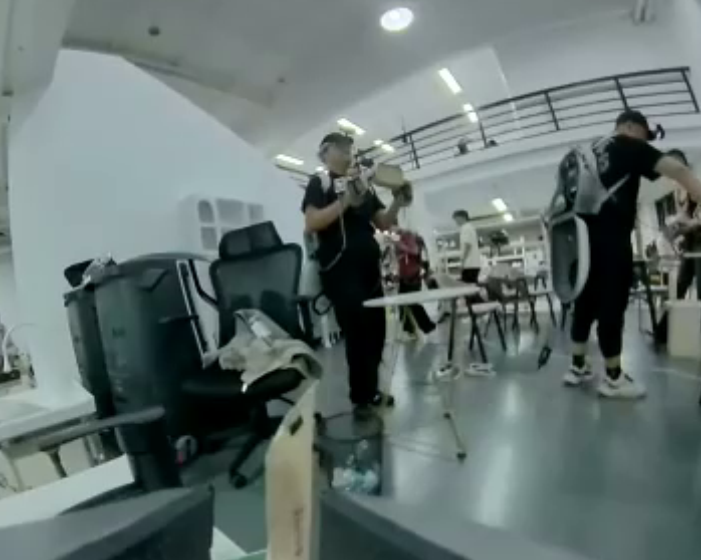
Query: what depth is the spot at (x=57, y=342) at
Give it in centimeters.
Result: 108 centimeters
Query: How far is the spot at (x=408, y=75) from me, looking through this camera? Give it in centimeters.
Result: 610 centimeters
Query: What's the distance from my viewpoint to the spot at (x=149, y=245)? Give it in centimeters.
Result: 229 centimeters
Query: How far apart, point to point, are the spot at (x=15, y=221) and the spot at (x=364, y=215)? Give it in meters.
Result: 1.96 meters
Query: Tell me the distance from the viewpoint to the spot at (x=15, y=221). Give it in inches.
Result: 40 inches
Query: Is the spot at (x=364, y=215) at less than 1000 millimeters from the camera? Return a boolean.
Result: False
